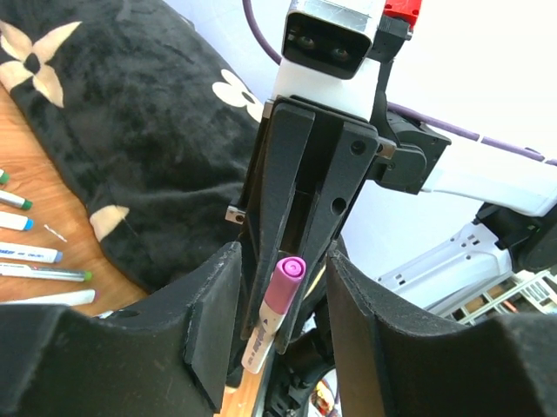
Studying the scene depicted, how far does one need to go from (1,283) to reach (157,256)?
0.129m

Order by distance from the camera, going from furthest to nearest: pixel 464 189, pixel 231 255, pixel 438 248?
pixel 438 248
pixel 464 189
pixel 231 255

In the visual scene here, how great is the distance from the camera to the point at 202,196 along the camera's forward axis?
36.1 cm

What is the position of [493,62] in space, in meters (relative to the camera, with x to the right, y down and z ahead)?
(0.394, -0.282, 0.633)

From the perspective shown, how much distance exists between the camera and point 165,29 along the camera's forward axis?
45.6 centimetres

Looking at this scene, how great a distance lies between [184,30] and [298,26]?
0.400m

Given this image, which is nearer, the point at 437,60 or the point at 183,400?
the point at 183,400

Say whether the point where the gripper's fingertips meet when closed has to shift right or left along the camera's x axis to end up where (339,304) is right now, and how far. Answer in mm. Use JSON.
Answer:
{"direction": "right", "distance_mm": 17}

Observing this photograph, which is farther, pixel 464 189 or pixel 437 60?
pixel 437 60

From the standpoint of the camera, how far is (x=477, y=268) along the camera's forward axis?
412 mm

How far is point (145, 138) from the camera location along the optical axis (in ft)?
1.238

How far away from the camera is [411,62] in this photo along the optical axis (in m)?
0.655

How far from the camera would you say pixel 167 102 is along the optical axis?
393 mm

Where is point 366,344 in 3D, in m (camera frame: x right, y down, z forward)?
(0.016, 0.026, 0.067)

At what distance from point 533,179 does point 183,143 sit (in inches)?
14.64

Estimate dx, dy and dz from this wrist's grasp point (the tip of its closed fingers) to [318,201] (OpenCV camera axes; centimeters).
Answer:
(1.9, -2.4, 3.2)

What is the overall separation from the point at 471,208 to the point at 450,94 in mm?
237

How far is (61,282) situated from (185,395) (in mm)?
307

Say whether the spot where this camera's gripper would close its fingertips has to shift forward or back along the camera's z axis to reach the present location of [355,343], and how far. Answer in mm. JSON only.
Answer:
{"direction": "back", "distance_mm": 72}

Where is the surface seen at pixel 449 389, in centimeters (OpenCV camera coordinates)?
(2.0, 2.2, 4.1)

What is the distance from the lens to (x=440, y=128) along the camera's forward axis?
342mm

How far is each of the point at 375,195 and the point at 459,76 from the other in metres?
0.281

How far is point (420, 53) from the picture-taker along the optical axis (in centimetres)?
64.9

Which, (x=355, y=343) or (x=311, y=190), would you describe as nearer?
(x=355, y=343)

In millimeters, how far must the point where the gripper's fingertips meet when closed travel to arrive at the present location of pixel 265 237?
28

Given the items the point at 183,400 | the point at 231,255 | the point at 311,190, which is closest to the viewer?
the point at 183,400

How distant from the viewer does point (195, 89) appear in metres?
0.420
